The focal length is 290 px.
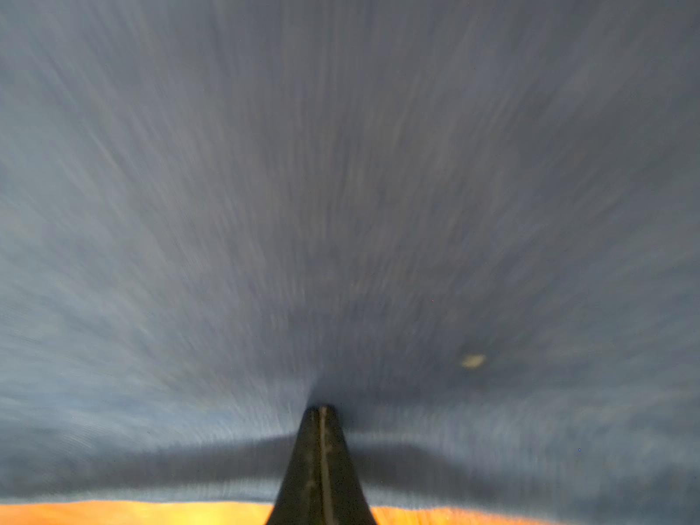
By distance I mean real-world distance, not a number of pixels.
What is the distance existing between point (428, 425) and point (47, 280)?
11.1 cm

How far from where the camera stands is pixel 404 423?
0.314 ft

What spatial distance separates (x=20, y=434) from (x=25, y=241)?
88 millimetres

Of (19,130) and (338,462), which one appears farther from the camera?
(338,462)

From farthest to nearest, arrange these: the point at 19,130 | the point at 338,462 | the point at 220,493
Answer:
the point at 220,493, the point at 338,462, the point at 19,130

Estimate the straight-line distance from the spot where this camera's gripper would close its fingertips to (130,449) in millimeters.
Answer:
75

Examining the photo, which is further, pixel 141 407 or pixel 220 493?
pixel 220 493

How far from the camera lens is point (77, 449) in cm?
10.3

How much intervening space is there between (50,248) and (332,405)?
8.2cm

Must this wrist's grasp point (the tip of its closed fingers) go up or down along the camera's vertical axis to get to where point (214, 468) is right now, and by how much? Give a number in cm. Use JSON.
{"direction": "down", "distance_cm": 2.6}

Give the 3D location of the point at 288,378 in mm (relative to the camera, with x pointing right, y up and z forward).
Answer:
(-18, -32, 85)

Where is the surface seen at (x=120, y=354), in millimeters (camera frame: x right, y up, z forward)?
(-65, -24, 78)

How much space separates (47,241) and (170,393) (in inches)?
2.07

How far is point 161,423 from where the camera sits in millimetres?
96

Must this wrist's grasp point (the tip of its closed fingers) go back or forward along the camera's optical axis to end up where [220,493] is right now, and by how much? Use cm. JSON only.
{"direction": "forward", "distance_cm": 2.4}

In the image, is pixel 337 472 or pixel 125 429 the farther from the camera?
pixel 125 429

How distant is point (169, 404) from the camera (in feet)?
0.298

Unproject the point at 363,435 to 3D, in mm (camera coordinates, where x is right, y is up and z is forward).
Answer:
(4, -54, 99)

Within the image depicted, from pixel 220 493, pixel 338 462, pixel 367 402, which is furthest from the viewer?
pixel 220 493

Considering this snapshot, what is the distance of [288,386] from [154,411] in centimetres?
4.7

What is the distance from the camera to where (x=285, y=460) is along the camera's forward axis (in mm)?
107

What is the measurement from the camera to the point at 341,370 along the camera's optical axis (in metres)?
0.084

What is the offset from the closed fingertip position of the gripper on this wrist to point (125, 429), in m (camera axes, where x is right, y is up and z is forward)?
(-0.069, -0.006, 0.002)

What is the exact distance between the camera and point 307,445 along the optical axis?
7.5 centimetres

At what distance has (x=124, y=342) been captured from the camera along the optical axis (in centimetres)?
7.6

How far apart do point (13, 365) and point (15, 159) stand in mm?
66

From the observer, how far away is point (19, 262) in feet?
0.198
